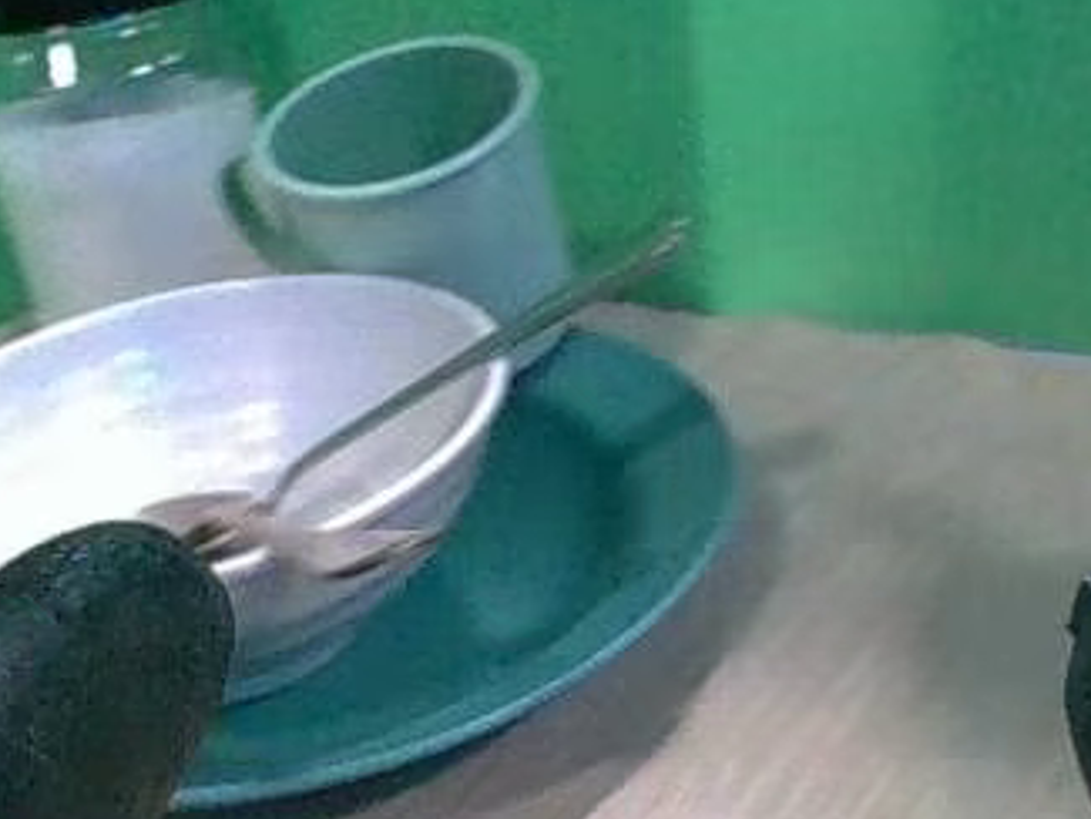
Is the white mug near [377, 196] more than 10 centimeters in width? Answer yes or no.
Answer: No
